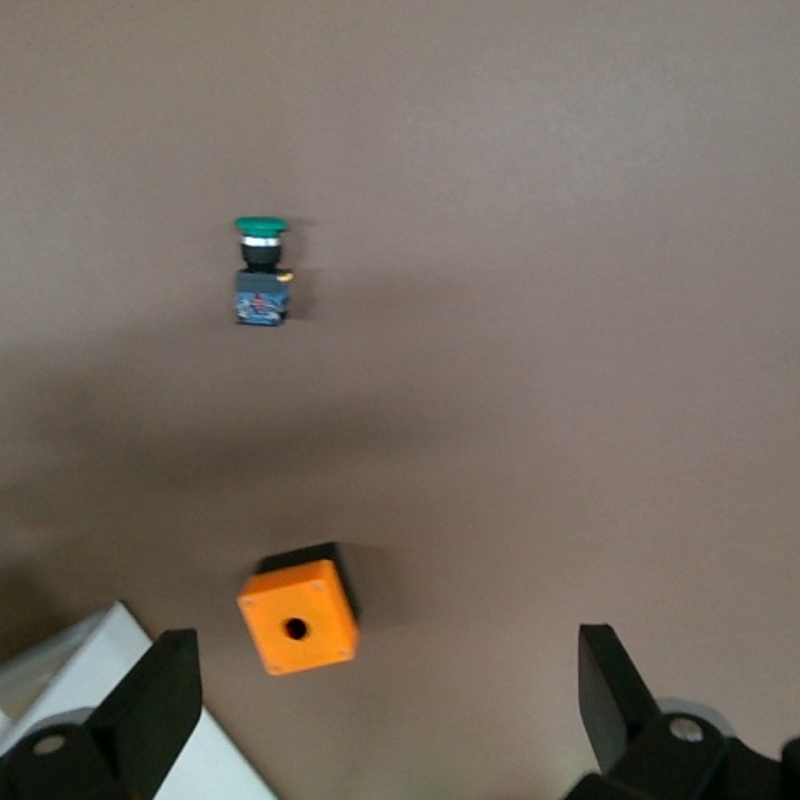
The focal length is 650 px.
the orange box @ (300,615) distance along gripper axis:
342 millimeters
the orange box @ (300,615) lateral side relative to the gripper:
left
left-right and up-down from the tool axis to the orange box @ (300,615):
92 millimeters to the left, then 153 millimeters down
